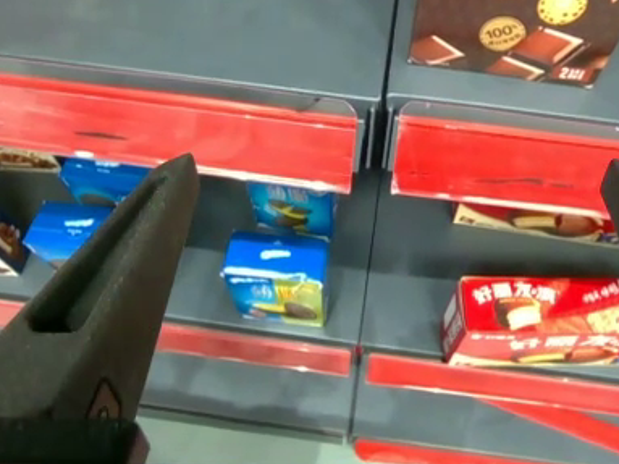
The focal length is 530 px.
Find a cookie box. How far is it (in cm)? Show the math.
Position in the image: (273, 272)
Edges: (221, 274), (323, 282)
Span in pixels = √((323 - 221)² + (282 - 274)²) = 102 px
True span ≈ 9.7 cm
Distance = focal length · true span / span in pixels = 530 · 9.7 / 102 = 50.4 cm
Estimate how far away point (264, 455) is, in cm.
91.1
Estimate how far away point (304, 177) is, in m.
0.261
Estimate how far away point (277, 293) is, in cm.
52.7
